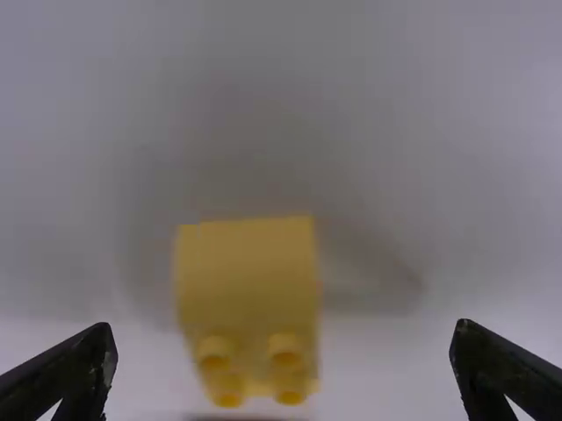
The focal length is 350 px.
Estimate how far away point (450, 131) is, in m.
0.074
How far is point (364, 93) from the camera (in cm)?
6.9
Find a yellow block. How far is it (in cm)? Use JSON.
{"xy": [248, 291], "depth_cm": 7.8}
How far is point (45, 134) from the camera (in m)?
0.073
